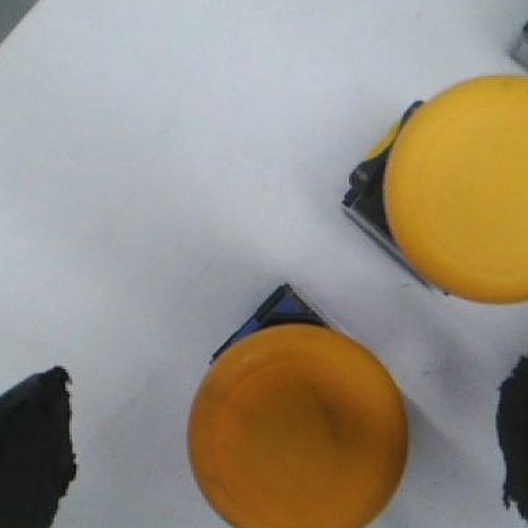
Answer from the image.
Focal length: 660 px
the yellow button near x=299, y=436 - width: 0.038 m
